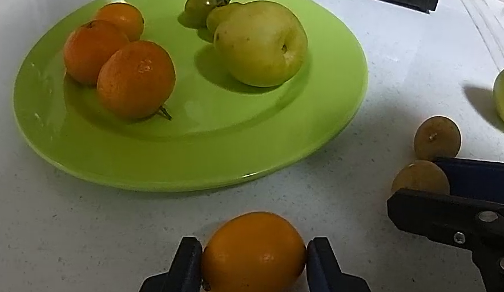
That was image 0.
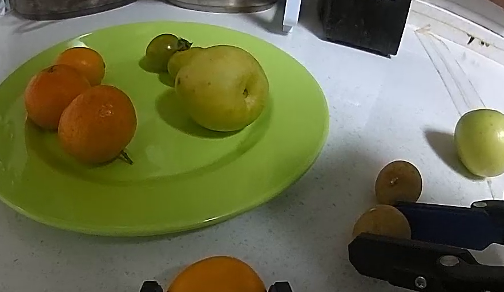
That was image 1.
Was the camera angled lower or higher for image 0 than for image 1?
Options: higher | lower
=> lower
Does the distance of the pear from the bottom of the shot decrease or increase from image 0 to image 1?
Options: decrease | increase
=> decrease
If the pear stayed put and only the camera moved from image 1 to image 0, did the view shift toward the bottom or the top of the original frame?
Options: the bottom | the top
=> the bottom
